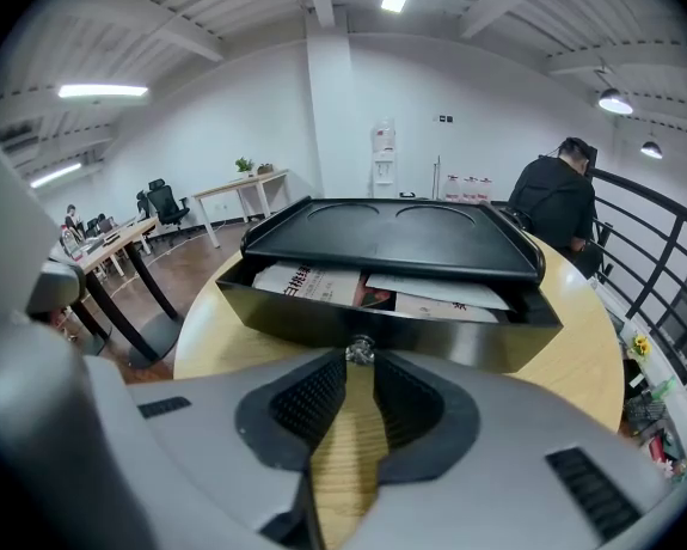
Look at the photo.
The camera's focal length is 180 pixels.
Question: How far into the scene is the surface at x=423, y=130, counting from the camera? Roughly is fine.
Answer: 192 cm

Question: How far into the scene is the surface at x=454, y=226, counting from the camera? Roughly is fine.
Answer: 14 cm

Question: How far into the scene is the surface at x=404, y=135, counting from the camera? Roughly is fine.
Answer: 200 cm

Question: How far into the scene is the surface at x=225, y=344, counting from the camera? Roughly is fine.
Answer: 15 cm

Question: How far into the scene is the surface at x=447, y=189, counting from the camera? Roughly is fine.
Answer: 224 cm

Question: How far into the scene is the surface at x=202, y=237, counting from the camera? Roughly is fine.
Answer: 265 cm

